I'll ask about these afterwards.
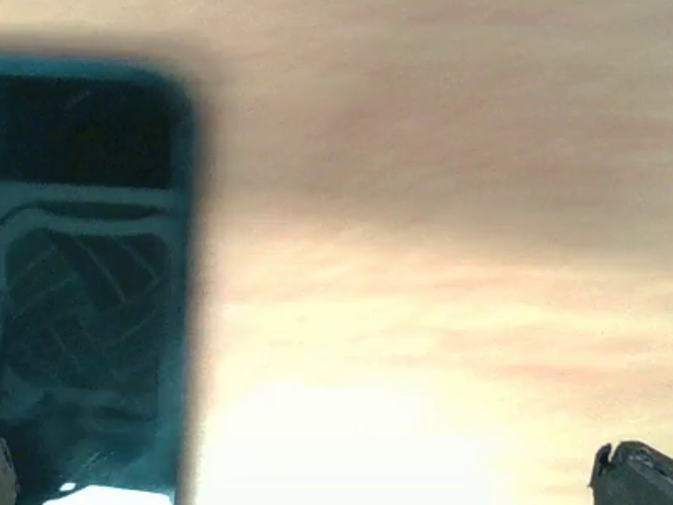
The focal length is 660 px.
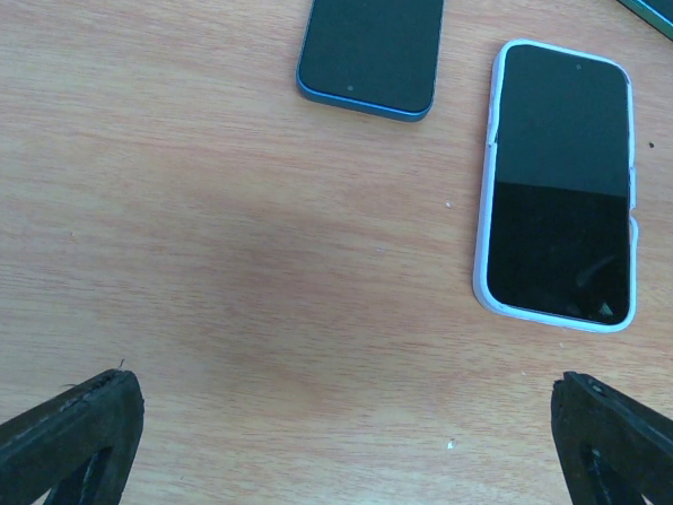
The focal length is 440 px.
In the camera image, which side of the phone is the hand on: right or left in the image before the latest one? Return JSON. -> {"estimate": "right"}
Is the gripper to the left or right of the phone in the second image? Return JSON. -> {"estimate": "left"}
